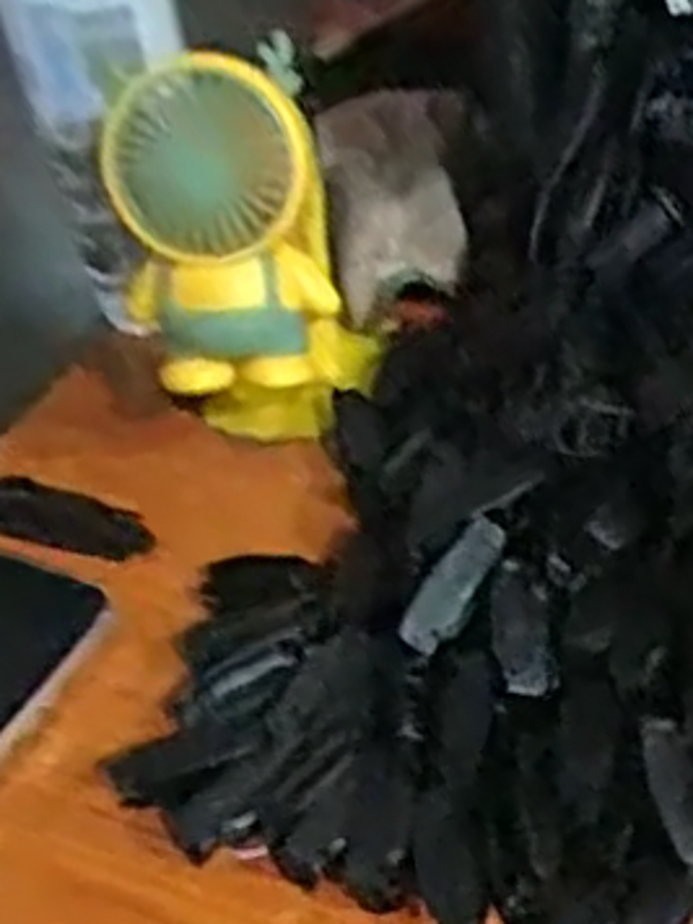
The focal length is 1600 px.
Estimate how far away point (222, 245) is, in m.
0.531
